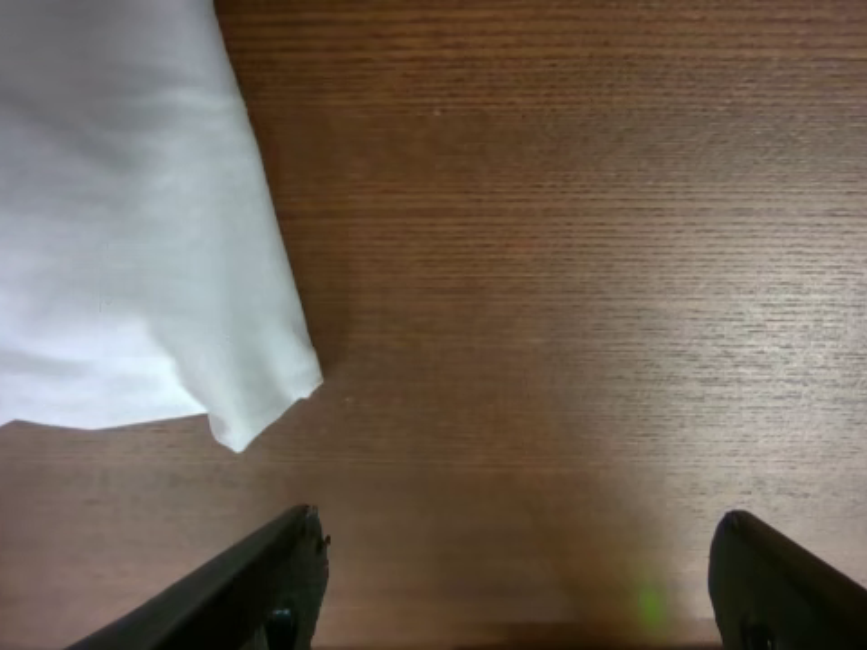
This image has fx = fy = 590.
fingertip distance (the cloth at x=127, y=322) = 17.4 cm
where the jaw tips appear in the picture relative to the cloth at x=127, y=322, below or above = below
